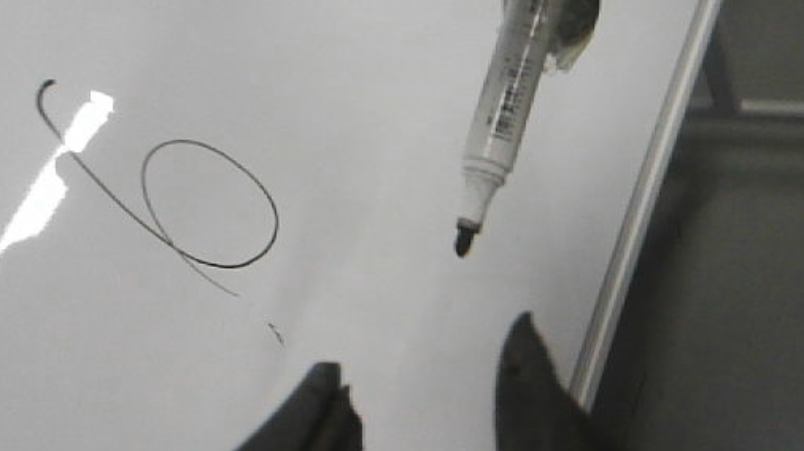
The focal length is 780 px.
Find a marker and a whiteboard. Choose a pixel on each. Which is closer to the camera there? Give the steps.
Marker: pixel (534, 0), depth ≈ 21.5 cm
Whiteboard: pixel (309, 35), depth ≈ 39.3 cm
Comparison: 21.5 < 39.3
Closer to the camera: marker
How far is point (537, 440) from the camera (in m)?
0.100
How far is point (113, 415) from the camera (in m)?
0.333
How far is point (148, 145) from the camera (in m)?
0.353
